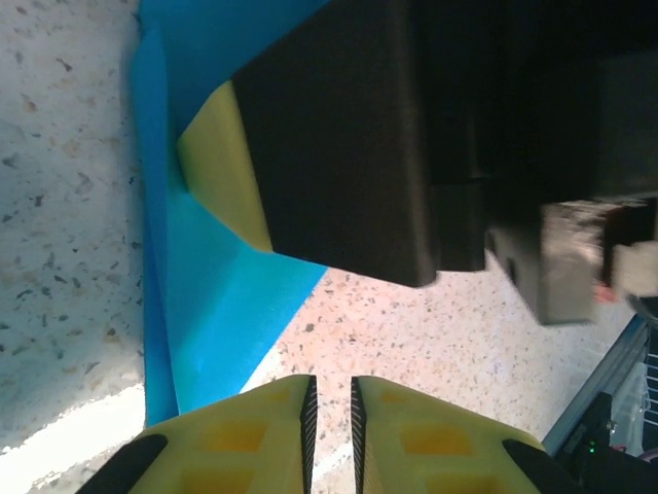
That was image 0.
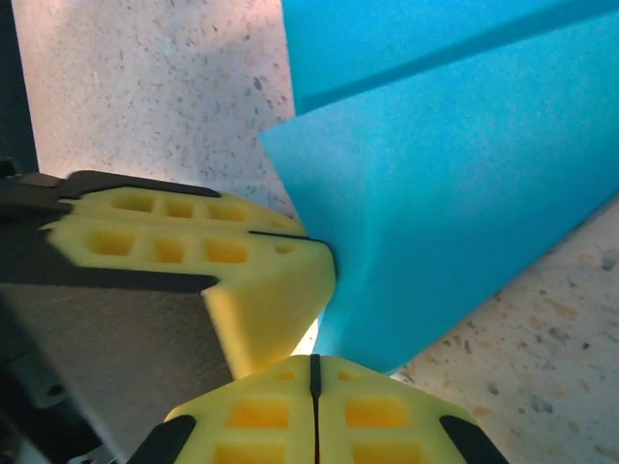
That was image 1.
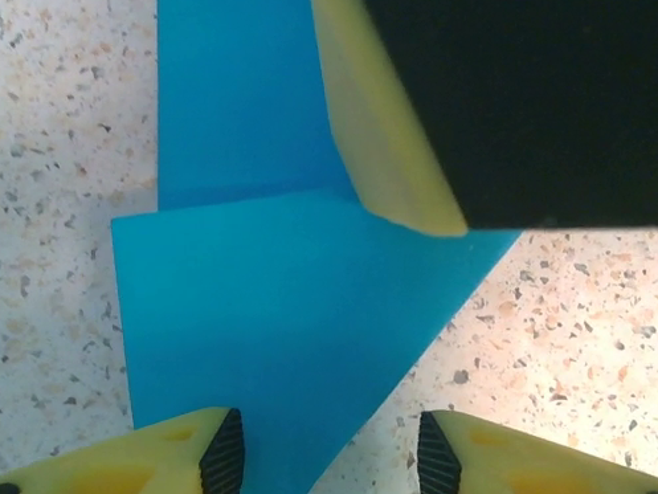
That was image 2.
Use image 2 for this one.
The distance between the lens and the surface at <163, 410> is 11.1 centimeters.
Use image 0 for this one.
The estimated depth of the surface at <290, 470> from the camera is 6.0 centimeters.
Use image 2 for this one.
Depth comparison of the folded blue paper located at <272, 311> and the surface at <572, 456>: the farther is the folded blue paper located at <272, 311>.
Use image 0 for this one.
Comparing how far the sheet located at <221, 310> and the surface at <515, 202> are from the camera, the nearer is the surface at <515, 202>.
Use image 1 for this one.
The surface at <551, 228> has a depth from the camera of 6.3 centimeters.
